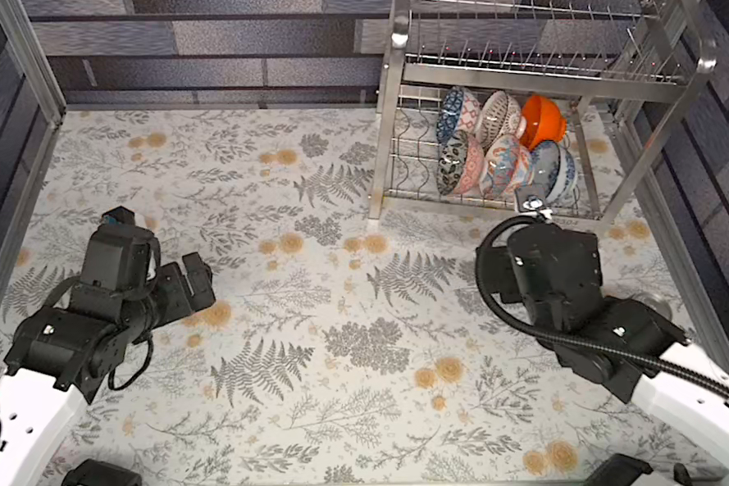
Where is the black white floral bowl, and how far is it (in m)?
(450, 154), 1.094 m
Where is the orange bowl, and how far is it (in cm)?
(543, 120), 106.2 cm
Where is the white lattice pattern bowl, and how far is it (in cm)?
(493, 114), 115.8 cm
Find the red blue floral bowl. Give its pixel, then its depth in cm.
(505, 170), 107.9 cm
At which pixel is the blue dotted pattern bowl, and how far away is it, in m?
(453, 104), 1.161 m
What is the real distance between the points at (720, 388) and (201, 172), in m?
0.862
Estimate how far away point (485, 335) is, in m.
0.927
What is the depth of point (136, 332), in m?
0.614
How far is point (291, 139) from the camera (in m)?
1.184
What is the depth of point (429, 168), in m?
1.095
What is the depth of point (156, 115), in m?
1.229
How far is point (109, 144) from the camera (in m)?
1.180
